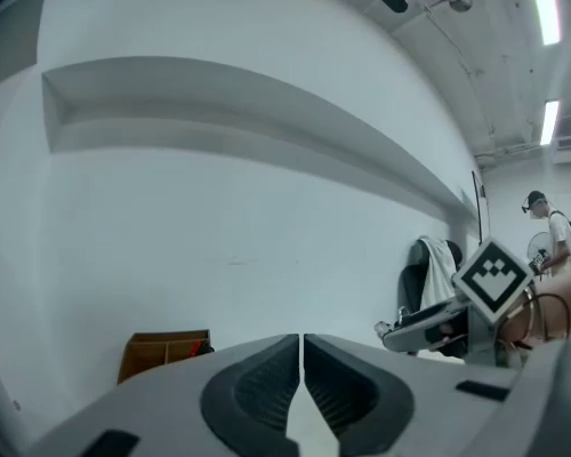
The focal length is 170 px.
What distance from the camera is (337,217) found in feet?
1.965

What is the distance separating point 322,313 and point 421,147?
91.5 centimetres

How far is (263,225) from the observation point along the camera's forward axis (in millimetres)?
482

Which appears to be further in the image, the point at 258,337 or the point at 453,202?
the point at 453,202

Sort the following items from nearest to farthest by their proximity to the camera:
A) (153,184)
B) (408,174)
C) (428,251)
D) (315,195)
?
(153,184), (315,195), (428,251), (408,174)

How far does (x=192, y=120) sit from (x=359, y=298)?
0.825 m

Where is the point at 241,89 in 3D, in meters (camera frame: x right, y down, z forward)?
(-0.120, -0.369, 0.393)

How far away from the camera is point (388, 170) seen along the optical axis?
78.7cm

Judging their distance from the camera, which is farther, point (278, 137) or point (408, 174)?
point (408, 174)

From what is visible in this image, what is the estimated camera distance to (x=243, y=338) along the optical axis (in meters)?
0.415

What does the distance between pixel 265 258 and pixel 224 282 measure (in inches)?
5.03

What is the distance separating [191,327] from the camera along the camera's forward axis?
1.203 feet

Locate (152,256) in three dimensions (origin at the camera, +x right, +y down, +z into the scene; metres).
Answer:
(-0.319, 0.060, 0.356)

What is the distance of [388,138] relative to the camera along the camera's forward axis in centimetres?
54.5

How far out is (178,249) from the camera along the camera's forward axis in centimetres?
38.5

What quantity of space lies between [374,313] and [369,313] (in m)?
0.035

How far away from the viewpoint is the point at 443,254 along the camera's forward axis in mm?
687

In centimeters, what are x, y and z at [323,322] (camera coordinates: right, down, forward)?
(12.9, 32.2, 52.7)

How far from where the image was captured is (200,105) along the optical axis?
434 mm

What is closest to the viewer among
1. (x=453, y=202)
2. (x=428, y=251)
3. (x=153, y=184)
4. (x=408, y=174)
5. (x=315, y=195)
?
(x=153, y=184)

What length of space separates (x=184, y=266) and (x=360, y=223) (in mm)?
616

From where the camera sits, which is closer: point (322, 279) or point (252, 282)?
point (252, 282)

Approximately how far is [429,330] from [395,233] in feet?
2.384
